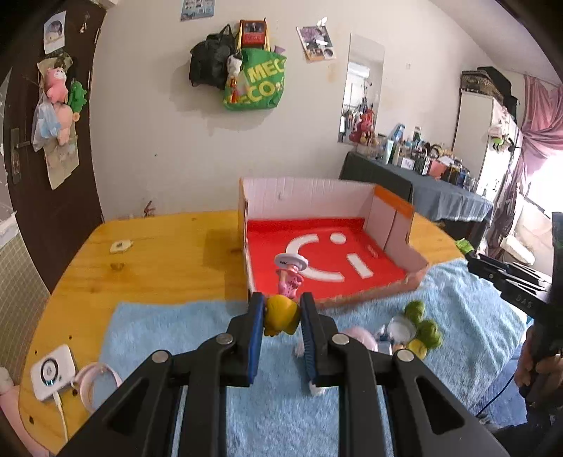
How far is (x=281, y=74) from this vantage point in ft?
3.079

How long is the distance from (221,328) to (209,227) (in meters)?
0.258

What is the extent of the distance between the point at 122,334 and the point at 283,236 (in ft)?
1.072

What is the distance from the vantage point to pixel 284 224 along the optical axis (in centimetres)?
43.1

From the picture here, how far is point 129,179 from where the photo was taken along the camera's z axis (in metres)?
1.159

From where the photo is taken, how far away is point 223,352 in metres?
0.067

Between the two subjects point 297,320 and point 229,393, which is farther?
point 229,393

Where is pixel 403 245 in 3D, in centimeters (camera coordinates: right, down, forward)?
(22.2, 0.5, 35.0)

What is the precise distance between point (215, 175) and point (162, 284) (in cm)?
115.7

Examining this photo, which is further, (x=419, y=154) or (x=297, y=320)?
(x=419, y=154)

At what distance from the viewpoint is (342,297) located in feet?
0.807

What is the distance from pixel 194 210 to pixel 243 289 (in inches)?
49.35

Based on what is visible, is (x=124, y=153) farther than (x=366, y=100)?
No

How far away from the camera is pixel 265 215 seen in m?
0.416

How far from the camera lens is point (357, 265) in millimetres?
358

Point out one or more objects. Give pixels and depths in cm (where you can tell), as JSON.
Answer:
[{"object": "pink watch band", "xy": [95, 383]}, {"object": "open cardboard box", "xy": [327, 253], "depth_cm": 38.6}, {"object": "yellow cap", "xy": [416, 346], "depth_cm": 21.0}, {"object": "wooden table", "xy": [158, 253], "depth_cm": 35.1}, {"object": "blue towel", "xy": [210, 330]}]

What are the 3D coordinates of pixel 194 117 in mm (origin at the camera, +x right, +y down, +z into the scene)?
(-534, -767, 1070)

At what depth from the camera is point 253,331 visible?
0.268ft
